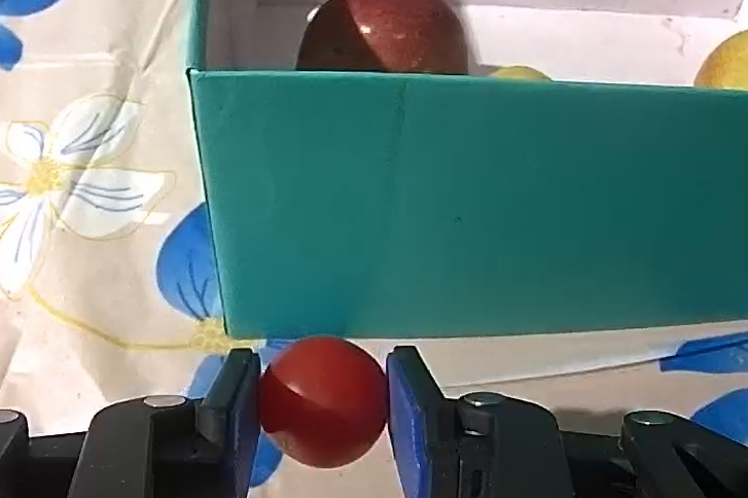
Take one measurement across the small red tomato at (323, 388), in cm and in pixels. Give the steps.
Physical size ≈ 2.4 cm
Edges: (323, 336), (323, 468)
Size in the image = 468 - 336 = 132 px
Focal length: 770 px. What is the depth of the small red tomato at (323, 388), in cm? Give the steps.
Distance = focal length × physical size / size in the image = 770 × 2.4 / 132 = 14.0 cm
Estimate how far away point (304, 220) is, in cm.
20.8
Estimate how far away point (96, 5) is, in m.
0.394
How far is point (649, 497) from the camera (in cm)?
7.3
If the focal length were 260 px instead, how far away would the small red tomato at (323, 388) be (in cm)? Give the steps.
Distance = focal length × physical size / size in the image = 260 × 2.4 / 132 = 4.7 cm
